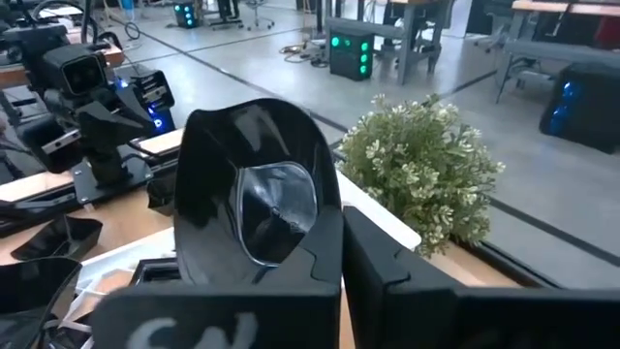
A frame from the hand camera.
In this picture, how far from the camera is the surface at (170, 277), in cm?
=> Roughly 25.1 centimetres.
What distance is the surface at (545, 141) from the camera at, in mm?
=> It's 2346 millimetres away.
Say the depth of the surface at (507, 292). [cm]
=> It's 3.6 centimetres away.
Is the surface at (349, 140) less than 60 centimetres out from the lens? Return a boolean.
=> True
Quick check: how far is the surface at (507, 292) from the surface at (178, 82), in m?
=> Around 4.056 metres.
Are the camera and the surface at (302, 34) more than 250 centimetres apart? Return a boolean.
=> True
